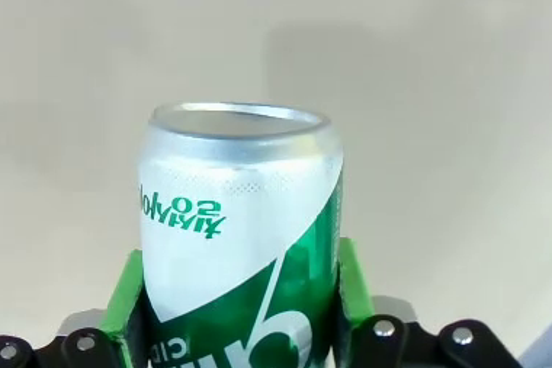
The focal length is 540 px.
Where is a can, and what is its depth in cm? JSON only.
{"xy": [241, 179], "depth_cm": 10.8}
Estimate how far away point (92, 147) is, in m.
0.26
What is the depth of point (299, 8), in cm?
22.5
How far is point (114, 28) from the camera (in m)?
0.24
